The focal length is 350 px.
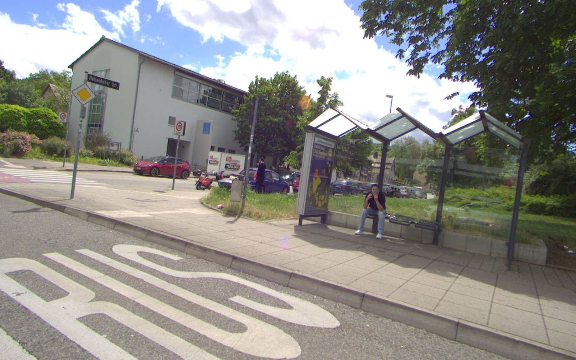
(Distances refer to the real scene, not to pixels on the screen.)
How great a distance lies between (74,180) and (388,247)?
1486 centimetres

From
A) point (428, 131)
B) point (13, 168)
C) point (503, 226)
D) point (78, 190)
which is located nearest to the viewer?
point (428, 131)

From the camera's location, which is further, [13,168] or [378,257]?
[13,168]

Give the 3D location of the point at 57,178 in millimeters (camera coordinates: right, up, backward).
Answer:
(-10494, 58, -15903)

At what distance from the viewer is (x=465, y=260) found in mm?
7164

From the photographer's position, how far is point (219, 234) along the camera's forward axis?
6.76 metres

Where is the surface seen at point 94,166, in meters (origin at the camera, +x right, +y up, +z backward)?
(-14.03, 0.94, -25.44)

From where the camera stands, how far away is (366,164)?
2519 inches

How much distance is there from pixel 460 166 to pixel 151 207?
30364mm

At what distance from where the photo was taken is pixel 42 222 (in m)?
6.78

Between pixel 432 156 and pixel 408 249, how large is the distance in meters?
28.2

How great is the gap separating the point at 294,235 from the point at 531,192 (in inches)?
779

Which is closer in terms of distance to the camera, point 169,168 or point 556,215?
point 556,215

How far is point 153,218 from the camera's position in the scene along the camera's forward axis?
750 centimetres

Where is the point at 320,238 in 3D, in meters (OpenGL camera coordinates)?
(0.70, -1.21, -7.60)

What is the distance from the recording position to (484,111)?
6523 millimetres

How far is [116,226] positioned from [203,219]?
1.96m

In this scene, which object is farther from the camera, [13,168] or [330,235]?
[13,168]

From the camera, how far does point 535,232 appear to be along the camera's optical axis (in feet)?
30.7

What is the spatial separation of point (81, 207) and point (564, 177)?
24275 millimetres

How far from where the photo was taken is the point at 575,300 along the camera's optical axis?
504cm

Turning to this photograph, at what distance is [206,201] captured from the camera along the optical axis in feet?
37.8

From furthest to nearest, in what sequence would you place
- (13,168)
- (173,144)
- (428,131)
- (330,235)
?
(173,144)
(13,168)
(330,235)
(428,131)
